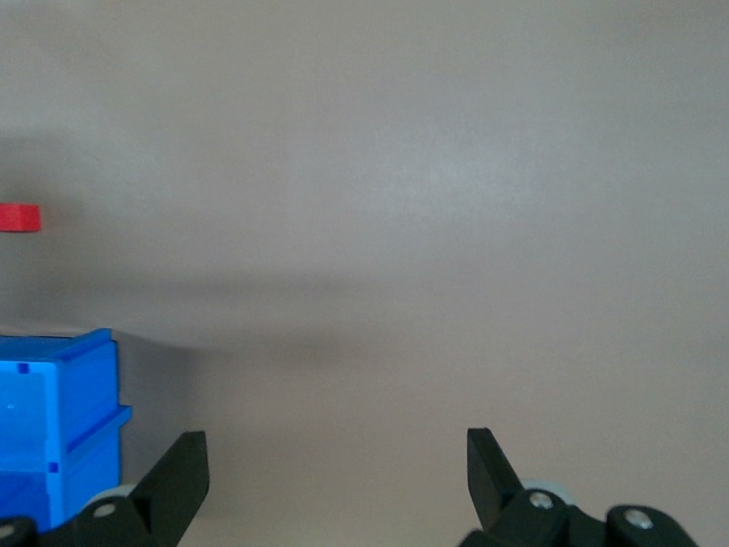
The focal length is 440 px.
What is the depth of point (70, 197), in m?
0.614
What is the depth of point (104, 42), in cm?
58.5
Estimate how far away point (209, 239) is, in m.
0.615
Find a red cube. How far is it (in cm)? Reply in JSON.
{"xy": [19, 218], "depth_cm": 59.4}
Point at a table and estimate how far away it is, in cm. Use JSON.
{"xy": [334, 450], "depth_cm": 64.9}
